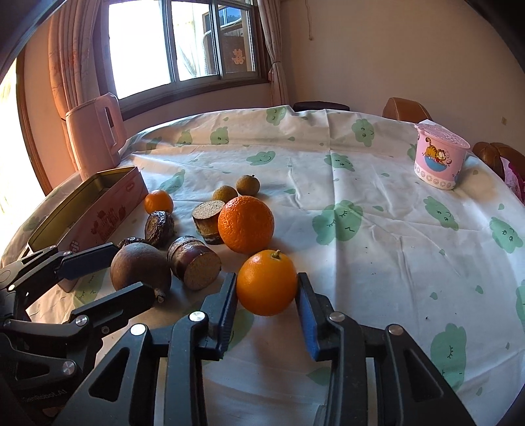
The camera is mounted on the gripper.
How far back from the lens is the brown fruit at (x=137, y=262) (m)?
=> Approximately 0.112m.
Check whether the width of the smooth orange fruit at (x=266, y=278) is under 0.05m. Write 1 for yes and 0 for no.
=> 1
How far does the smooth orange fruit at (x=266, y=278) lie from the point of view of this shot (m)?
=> About 0.100m.
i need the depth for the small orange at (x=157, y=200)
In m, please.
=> That's 0.203m.
